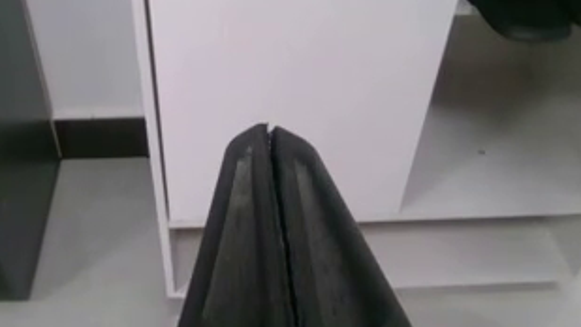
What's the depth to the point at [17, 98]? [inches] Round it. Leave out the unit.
27

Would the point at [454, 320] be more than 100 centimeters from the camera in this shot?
no

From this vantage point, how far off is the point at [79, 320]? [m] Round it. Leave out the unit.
0.70

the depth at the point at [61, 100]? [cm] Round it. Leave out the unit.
83

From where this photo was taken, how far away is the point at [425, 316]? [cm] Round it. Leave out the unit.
75

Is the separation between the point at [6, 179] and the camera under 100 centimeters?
yes

